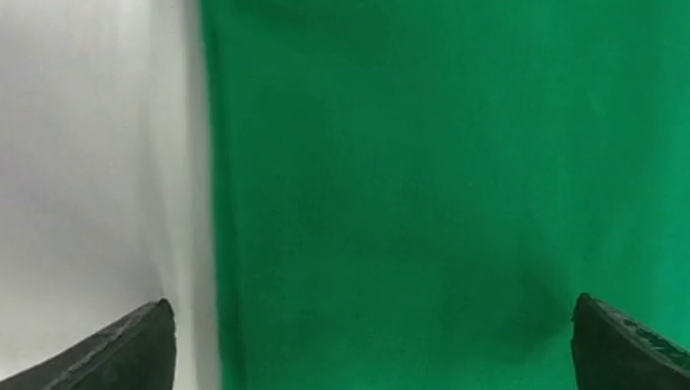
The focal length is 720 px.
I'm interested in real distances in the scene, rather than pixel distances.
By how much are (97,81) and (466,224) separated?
0.257ft

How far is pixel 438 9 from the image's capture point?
136 mm

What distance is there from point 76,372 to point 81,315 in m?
0.05

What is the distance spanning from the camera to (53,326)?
5.76 inches

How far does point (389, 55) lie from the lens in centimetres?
13.7

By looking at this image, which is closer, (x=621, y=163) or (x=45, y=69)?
(x=45, y=69)

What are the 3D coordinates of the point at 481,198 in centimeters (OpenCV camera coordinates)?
(2.9, 0.1, 15.1)

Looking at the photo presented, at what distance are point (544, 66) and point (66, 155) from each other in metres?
0.10

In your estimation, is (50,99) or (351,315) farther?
(351,315)

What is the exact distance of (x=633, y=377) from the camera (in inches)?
4.34

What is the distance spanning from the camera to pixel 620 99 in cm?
15.5

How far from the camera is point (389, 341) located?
0.515 feet

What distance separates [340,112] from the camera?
13.8 centimetres

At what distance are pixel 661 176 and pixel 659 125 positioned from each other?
1.2 cm

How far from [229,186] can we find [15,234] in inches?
1.62

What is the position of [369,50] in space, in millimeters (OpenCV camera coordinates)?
(5, -27, 135)

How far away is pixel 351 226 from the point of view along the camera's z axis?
0.479 ft

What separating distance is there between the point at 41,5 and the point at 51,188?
0.03 meters

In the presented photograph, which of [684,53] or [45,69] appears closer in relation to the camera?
[45,69]

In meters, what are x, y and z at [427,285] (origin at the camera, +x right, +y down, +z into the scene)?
(0.018, 0.020, 0.155)

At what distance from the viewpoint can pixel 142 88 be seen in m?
0.14
